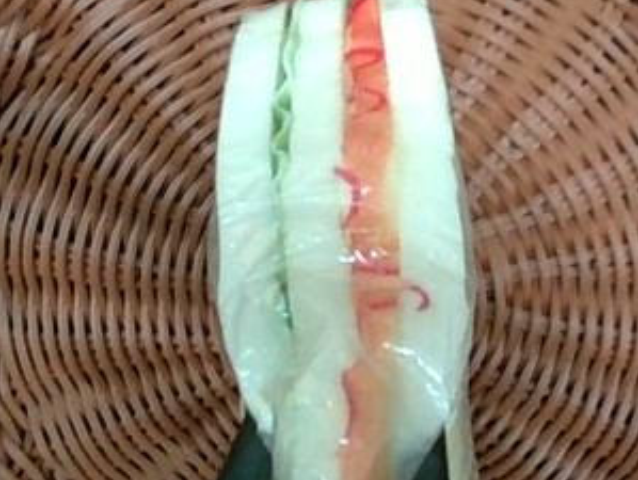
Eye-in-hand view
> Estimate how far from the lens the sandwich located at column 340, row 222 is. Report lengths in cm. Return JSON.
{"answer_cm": 15.2}
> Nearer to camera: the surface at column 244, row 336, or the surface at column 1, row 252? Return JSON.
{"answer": "surface at column 244, row 336"}
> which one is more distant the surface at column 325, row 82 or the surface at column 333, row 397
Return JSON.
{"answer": "surface at column 325, row 82"}
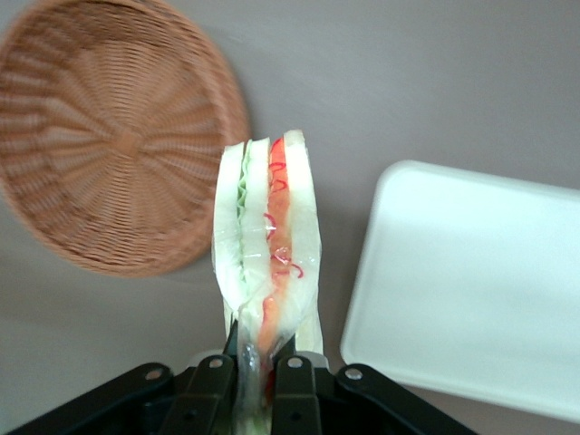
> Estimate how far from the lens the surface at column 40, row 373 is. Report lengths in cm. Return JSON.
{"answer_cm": 50.2}
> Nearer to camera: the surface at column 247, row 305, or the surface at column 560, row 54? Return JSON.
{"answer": "surface at column 247, row 305"}
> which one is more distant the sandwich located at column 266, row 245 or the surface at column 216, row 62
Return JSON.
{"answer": "surface at column 216, row 62"}
